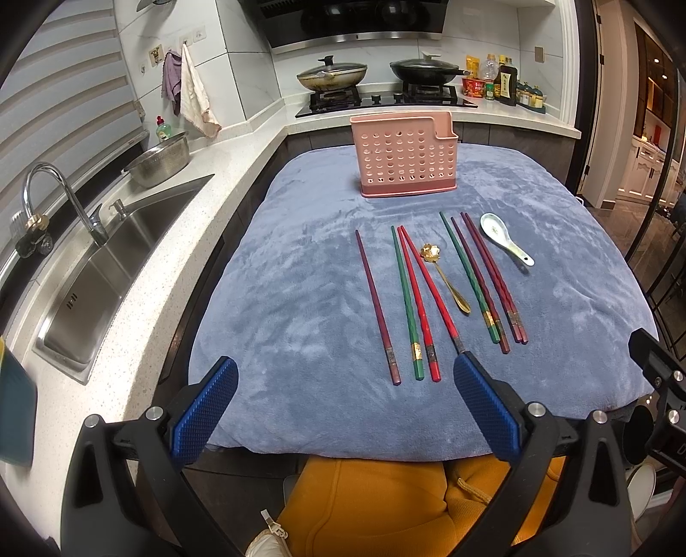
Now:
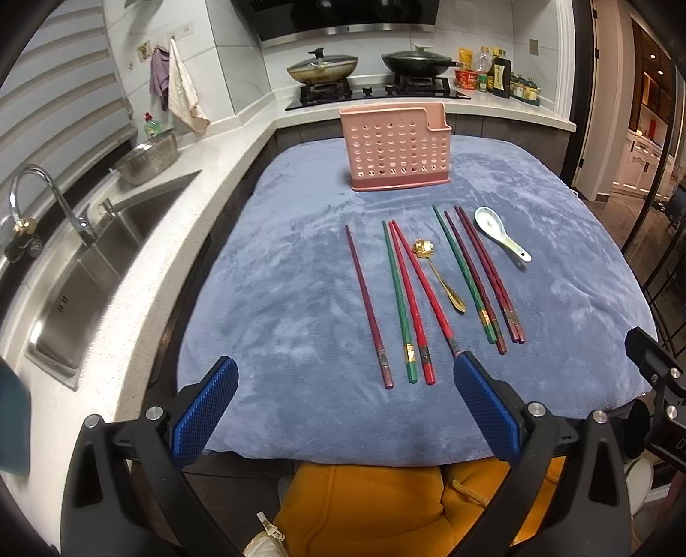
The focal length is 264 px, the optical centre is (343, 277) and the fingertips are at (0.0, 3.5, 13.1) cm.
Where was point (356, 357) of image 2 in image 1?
[364, 355]
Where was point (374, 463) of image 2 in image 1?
[380, 457]
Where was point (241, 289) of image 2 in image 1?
[253, 289]
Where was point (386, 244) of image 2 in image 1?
[395, 248]
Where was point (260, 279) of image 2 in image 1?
[272, 279]
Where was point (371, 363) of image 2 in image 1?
[380, 360]
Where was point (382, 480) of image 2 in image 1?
[386, 476]
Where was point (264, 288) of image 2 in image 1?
[277, 289]
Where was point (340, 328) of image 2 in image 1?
[350, 327]
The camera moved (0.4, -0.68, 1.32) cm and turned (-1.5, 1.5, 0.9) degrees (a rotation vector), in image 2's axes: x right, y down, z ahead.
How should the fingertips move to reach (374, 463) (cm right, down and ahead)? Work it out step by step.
Match in image 1: (380, 457)
Lens distortion: too large to triangulate
Depth by eye: about 19.9 cm
Right of the camera: about 2.9 cm
Down from the camera: about 17.2 cm
Offset = (right, down, depth) - fingertips = (2.9, 17.2, 19.9) - (0.0, 3.5, 13.1) = (2.9, 13.7, 6.8) cm
Between the fingers? no
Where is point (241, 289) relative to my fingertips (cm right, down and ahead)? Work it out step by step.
Match in image 1: (253, 289)
Lens distortion: small
Corrected for the turn = (253, 289) rotated by (1.5, -1.5, -0.9) degrees = (245, 284)
Shift in y = 284 - 289 = -5 px, too small to triangulate
Depth by eye: about 33.5 cm
Right of the camera: about -13.7 cm
Down from the camera: about 1.5 cm
Offset = (right, down, depth) - fingertips = (-13.7, 1.5, 33.5) - (0.0, 3.5, 13.1) = (-13.7, -2.0, 20.4) cm
Between the fingers? no
